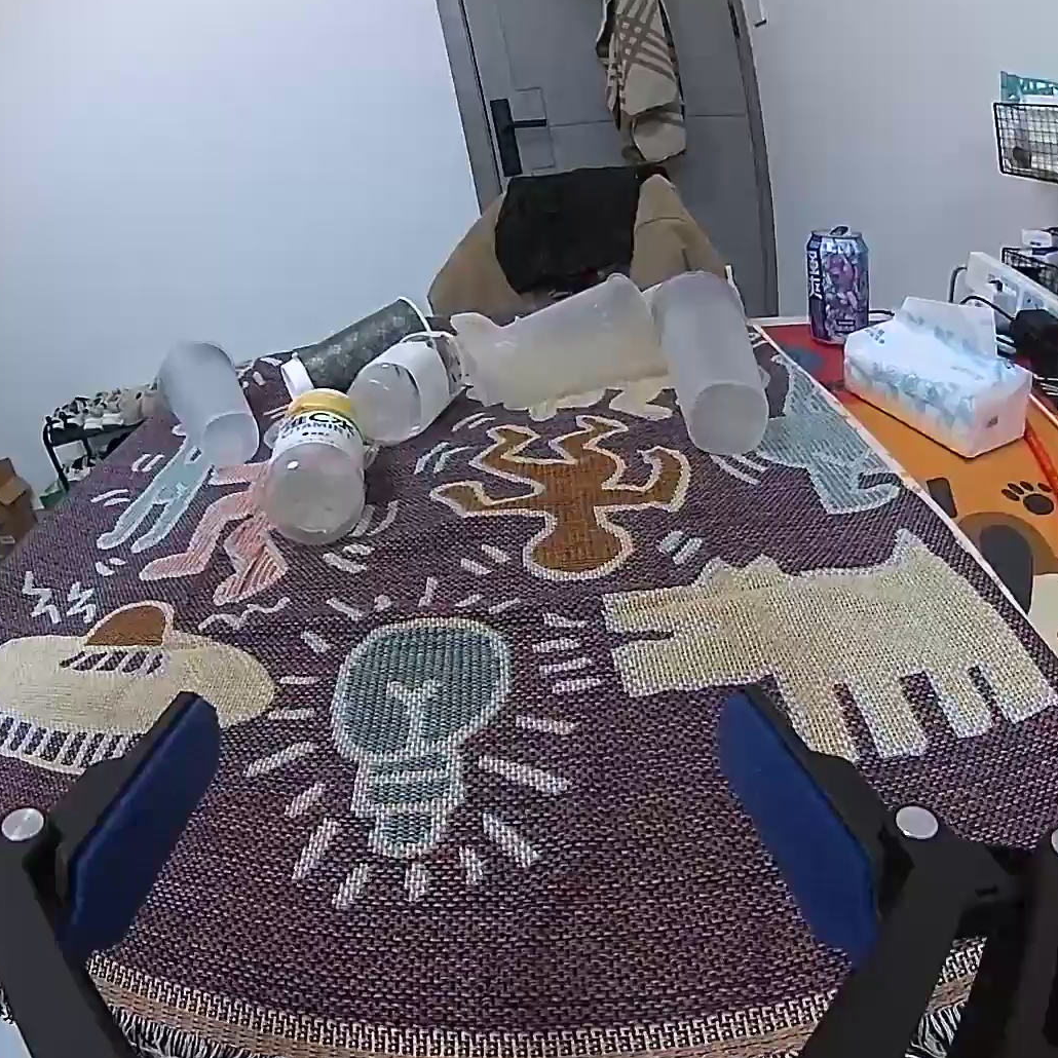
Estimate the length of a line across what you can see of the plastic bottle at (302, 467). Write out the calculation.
True span ≈ 6.0 cm
Edge pixels: (268, 467), (364, 467)
Apparent span = 364 - 268 = 96 px
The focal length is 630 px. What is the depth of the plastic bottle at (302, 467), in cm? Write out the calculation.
Depth = focal length × true span / apparent span = 630 × 6.0 / 96 = 39.4 cm
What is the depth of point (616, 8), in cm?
126.9
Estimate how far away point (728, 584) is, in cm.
28.5
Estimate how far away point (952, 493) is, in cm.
31.2
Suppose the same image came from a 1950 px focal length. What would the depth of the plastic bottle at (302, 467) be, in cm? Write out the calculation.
Depth = focal length × true span / apparent span = 1950 × 6.0 / 96 = 121.9 cm
